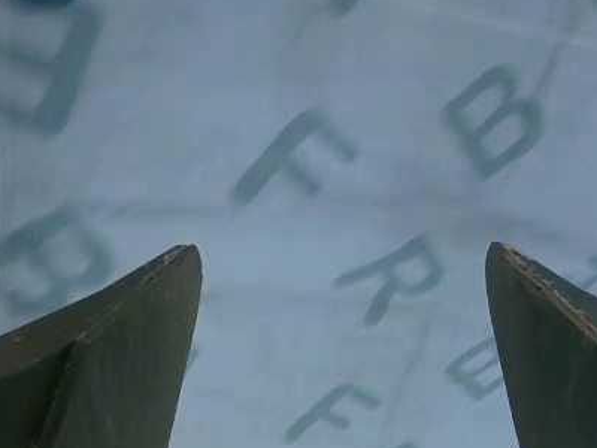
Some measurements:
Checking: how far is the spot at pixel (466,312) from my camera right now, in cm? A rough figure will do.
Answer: 35 cm
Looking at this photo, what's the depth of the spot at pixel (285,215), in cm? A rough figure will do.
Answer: 29 cm
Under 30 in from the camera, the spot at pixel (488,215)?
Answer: yes
